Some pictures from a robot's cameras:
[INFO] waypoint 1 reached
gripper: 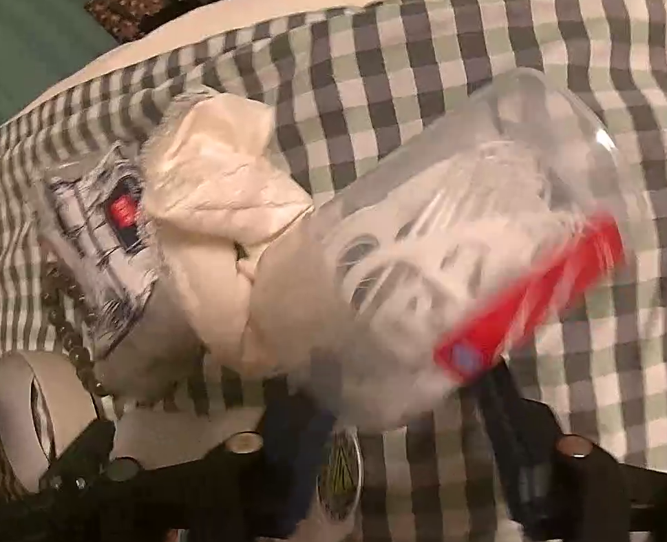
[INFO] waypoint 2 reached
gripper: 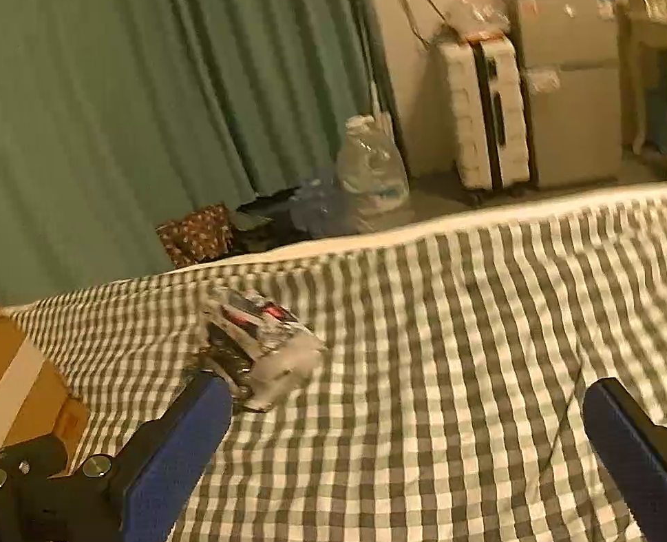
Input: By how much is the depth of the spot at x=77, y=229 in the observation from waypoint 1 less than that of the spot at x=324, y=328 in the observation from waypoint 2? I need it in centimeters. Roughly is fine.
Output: 22 cm.
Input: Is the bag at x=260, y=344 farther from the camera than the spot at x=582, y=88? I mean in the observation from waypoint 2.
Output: No.
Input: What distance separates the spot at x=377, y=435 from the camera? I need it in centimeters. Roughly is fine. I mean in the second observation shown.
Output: About 27 cm.
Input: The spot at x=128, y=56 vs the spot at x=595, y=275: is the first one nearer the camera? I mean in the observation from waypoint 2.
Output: No.
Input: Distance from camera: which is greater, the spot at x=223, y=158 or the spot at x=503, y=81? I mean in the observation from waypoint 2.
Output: The spot at x=223, y=158.
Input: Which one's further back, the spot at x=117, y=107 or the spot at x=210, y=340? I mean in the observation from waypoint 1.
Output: The spot at x=117, y=107.
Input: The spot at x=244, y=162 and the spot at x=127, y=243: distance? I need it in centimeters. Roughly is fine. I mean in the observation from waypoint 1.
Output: About 6 cm.
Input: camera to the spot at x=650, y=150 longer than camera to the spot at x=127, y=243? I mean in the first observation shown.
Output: No.
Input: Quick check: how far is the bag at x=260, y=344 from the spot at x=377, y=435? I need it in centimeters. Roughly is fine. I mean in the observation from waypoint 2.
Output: About 11 cm.
